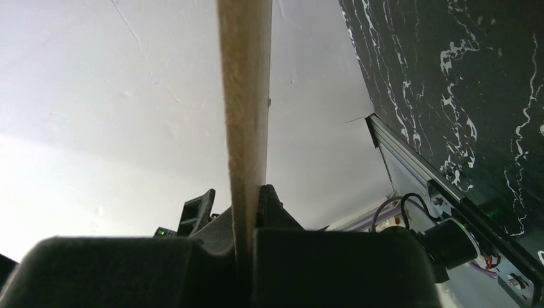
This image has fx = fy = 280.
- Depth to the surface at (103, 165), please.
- 59.3cm
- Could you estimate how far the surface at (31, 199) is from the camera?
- 60.8cm
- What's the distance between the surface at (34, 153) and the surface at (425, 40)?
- 70.0cm
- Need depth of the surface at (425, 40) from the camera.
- 28.3cm
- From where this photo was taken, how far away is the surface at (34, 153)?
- 55.2cm
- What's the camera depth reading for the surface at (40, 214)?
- 63.3cm
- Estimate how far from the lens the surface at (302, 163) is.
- 68.3cm
